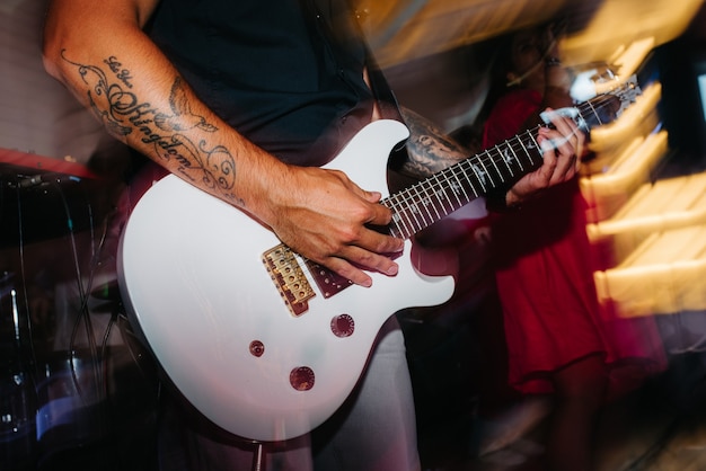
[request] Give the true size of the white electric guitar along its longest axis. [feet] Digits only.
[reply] 2.7
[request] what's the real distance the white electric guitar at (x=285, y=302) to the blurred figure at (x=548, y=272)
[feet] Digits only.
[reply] 3.3
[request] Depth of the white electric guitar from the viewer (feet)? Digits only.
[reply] 3.2
